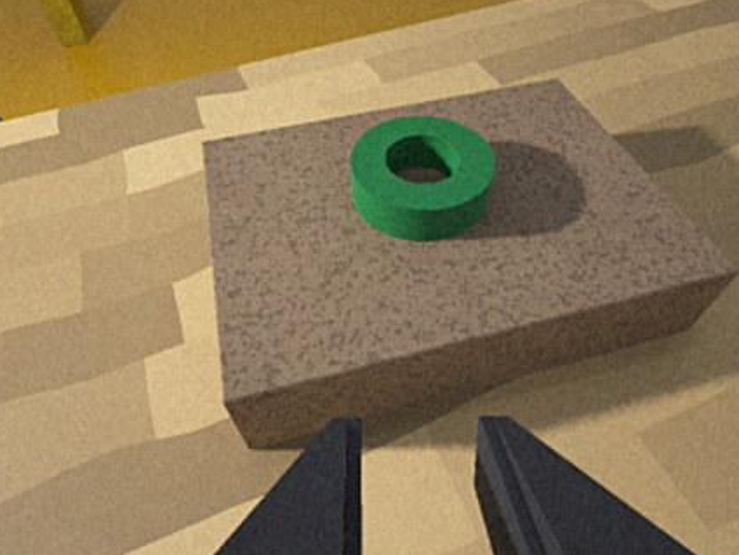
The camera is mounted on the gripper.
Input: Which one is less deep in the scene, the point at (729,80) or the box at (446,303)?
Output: the box at (446,303)
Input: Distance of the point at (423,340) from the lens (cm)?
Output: 18.5 cm
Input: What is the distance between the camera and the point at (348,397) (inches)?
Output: 7.7 in
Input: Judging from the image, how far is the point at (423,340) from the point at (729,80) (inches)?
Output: 13.2 in
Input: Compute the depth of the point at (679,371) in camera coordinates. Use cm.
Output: 22.6 cm
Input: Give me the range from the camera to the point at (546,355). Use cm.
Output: 21.5 cm
